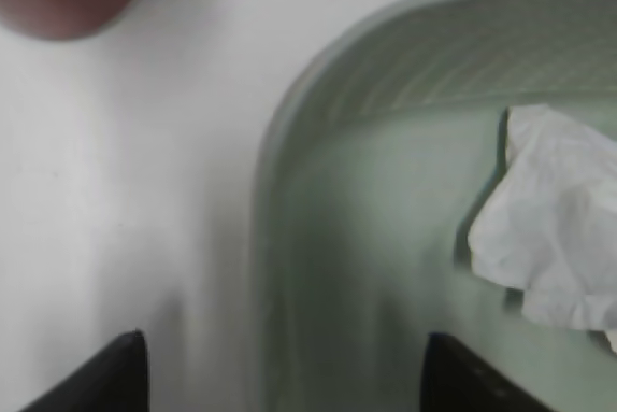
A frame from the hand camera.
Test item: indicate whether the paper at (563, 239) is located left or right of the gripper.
Right
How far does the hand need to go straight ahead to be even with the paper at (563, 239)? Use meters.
0.037 meters
